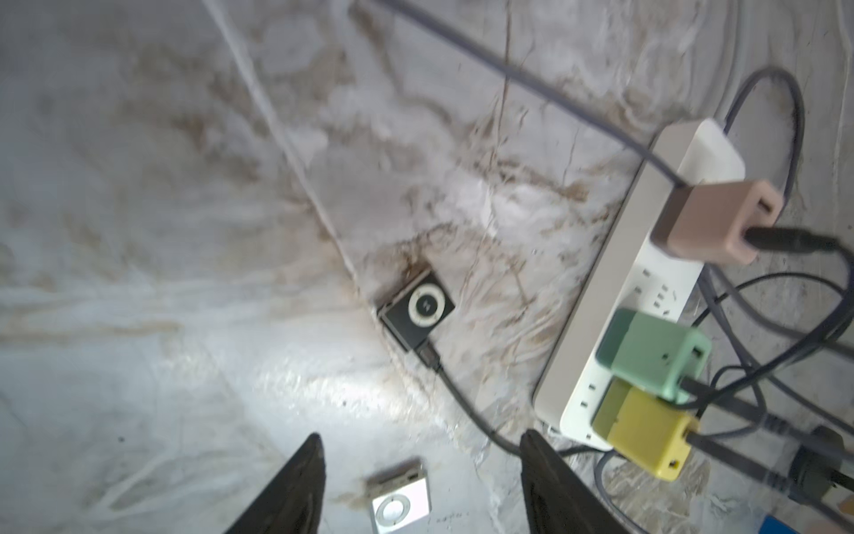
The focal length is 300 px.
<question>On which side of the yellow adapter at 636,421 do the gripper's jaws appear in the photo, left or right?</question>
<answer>Left.</answer>
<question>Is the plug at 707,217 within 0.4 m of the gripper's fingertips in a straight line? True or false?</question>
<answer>True.</answer>
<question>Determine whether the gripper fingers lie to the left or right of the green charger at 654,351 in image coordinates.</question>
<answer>Left.</answer>
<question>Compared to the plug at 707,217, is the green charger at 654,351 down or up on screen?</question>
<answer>Down.</answer>
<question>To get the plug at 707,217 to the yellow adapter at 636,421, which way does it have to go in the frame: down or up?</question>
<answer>Down.</answer>
